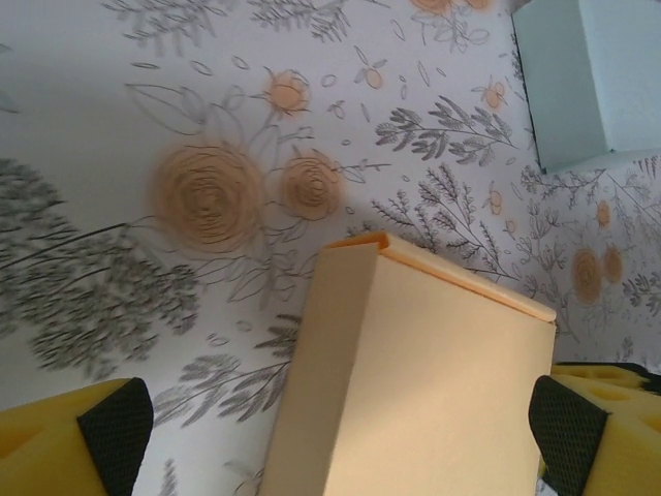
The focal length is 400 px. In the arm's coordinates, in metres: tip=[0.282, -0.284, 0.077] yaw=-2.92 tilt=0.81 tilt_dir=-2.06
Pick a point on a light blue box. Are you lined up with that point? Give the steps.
Light blue box: pixel (591, 52)
Spot straight below the gripper: (245, 364)
Error right in the picture: about 0.179 m
Error up in the picture: about 0.157 m
Picture right, in the arm's axes = (cos(yaw), sin(yaw)) = (cos(-2.92), sin(-2.92)) = (-0.976, -0.220)
Picture up, in the arm's axes = (-sin(yaw), cos(yaw)) = (0.220, -0.976)
Move = error right * picture right + error up * picture up = 0.179 * (-0.976, -0.220) + 0.157 * (0.220, -0.976) = (-0.140, -0.193) m
Goal = tip + move = (0.282, -0.284) + (-0.140, -0.193) = (0.142, -0.477) m
Distance to move = sqrt((-0.140)^2 + (-0.193)^2) = 0.238 m
Lined up (within 0.02 m)? 0.238 >= 0.02, so no
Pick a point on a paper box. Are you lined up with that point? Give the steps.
Paper box: pixel (420, 357)
Spot straight below the gripper: (245, 364)
Error right in the picture: about 0.045 m
Error up in the picture: about 0.003 m
Picture right, in the arm's axes = (cos(yaw), sin(yaw)) = (cos(-2.92), sin(-2.92)) = (-0.976, -0.220)
Picture up, in the arm's axes = (-sin(yaw), cos(yaw)) = (0.220, -0.976)
Move = error right * picture right + error up * picture up = 0.045 * (-0.976, -0.220) + 0.003 * (0.220, -0.976) = (-0.043, -0.013) m
Goal = tip + move = (0.282, -0.284) + (-0.043, -0.013) = (0.239, -0.297) m
Distance to move = sqrt((-0.043)^2 + (-0.013)^2) = 0.045 m
Lined up (within 0.02 m)? 0.045 >= 0.02, so no
